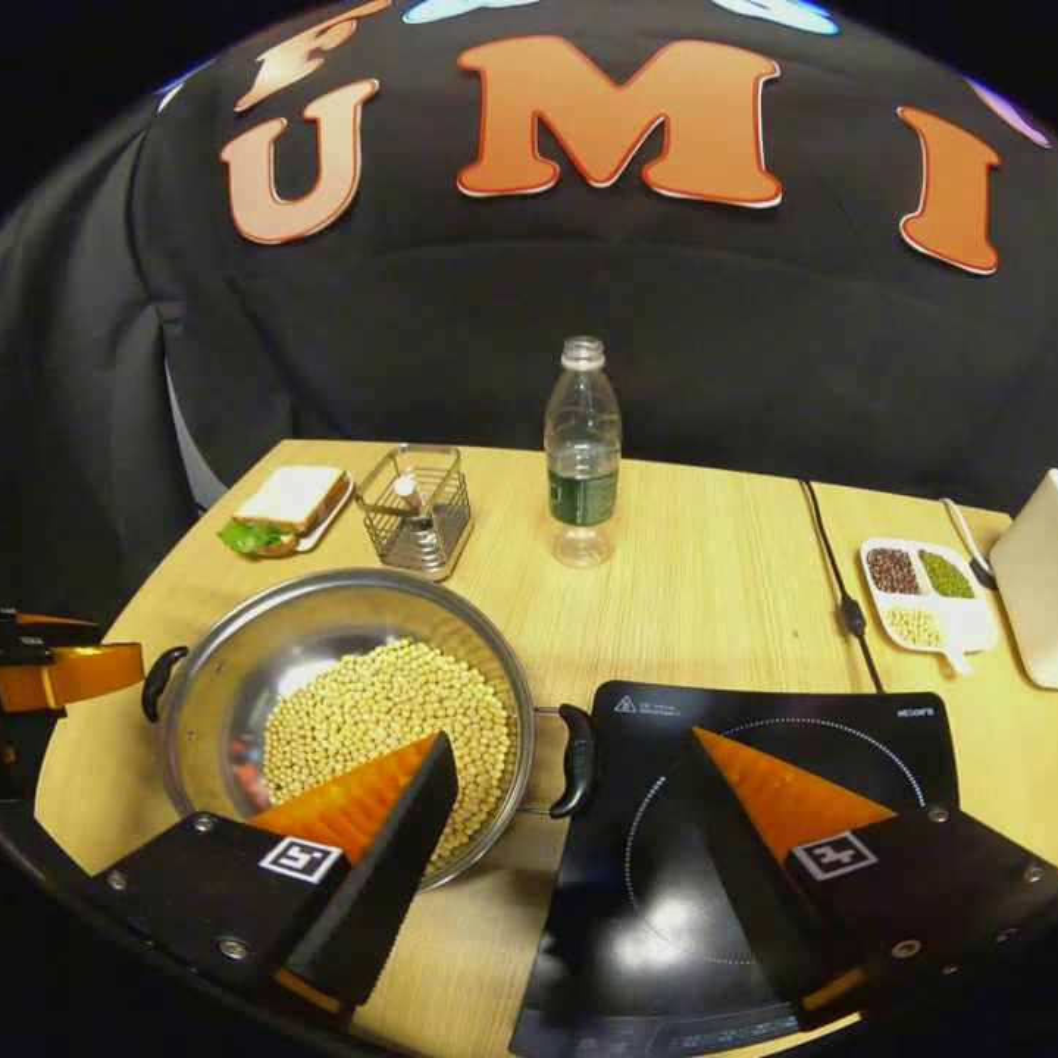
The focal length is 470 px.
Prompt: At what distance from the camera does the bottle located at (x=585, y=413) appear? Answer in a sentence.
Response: I'd estimate 0.339 m.

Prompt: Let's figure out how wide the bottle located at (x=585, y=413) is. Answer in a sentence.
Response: I'd estimate 0.057 m.

